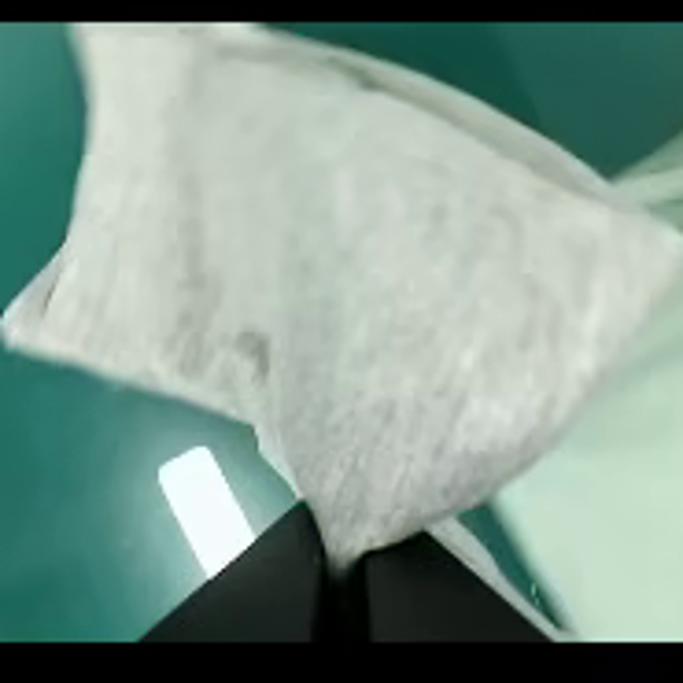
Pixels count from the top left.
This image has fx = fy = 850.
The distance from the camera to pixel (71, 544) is 0.39 meters.
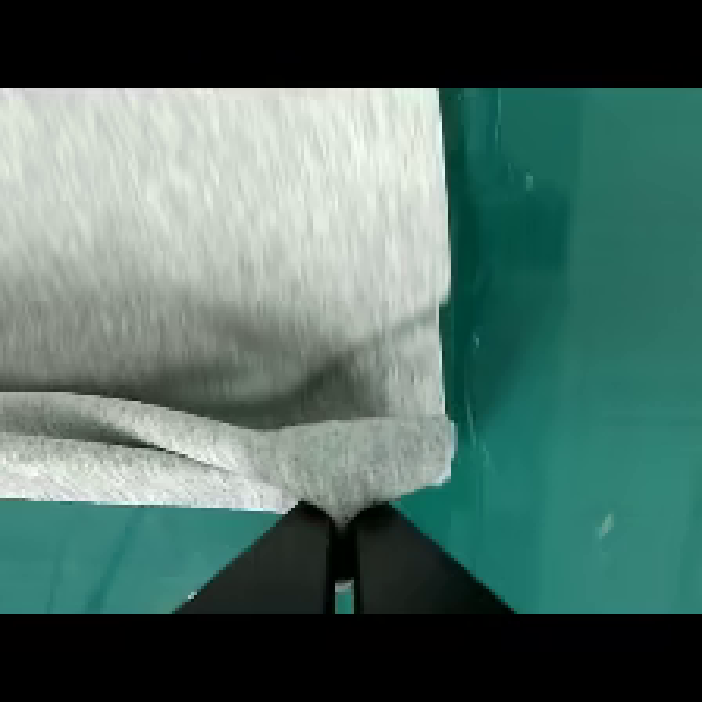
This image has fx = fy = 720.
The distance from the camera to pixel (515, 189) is 0.21 meters.
